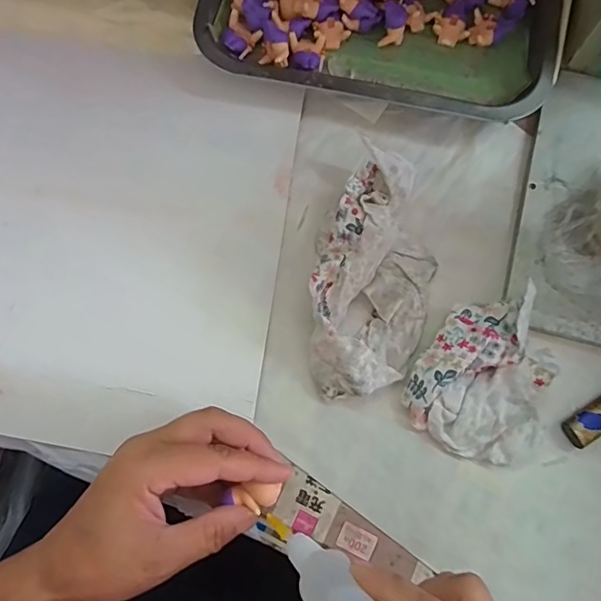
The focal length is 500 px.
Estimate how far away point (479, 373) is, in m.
0.317
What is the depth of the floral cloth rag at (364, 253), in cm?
33.8
